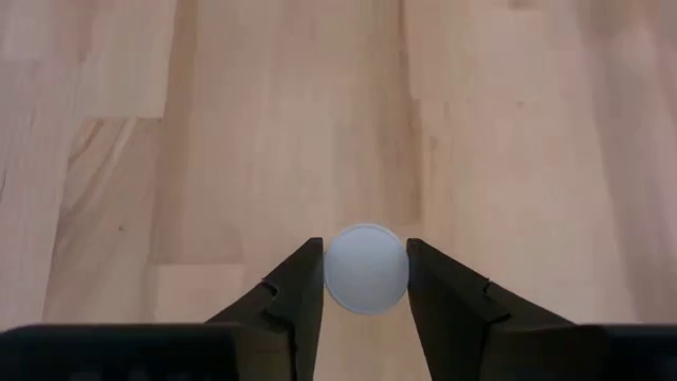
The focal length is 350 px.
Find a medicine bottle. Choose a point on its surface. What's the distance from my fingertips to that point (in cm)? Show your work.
Where the fingertips would meet: pixel (371, 250), depth ≈ 10.9 cm
Medicine bottle: pixel (366, 269), depth ≈ 9.8 cm
Forward = object depth - fingertip depth = 9.8 - 10.9 = -1.1 cm
Right of the fingertips ≈ -0.2 cm
Down from the fingertips ≈ 0.4 cm
Total distance = √(forward² + right² + down²) = √((-1.1)² + (-0.2)² + 0.4²) = 1.2 cm
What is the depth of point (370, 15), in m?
0.213
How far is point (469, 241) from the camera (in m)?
0.182
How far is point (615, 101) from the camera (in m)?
0.209
